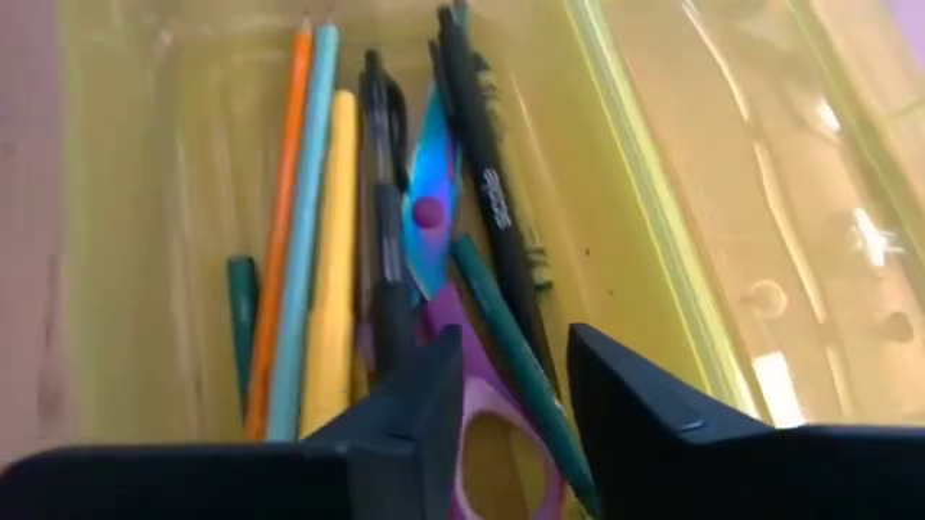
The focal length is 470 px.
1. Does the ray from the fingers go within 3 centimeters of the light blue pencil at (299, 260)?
No.
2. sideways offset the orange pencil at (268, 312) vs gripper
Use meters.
Left by 0.067 meters.
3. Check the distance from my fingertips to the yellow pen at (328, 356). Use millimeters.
Approx. 49 millimeters.
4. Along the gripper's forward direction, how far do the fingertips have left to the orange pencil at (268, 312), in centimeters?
Approx. 2.0 centimeters.
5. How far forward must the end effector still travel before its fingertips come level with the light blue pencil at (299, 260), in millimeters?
Approx. 28 millimeters.
